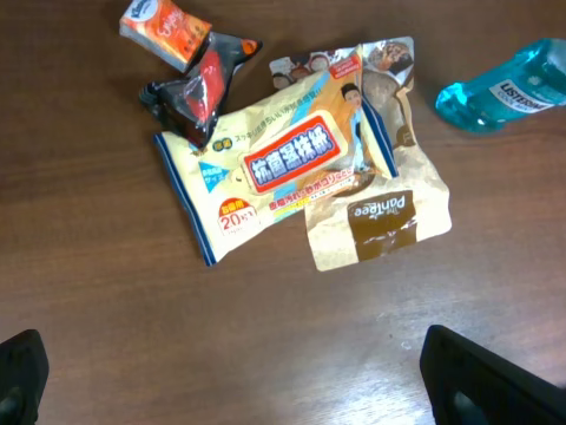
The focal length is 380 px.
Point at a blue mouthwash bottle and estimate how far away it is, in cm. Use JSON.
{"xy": [554, 74], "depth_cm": 33.1}
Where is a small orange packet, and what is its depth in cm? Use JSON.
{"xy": [163, 28], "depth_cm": 35.8}
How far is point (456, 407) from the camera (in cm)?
8.3
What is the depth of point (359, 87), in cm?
34.8
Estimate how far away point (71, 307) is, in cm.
35.3
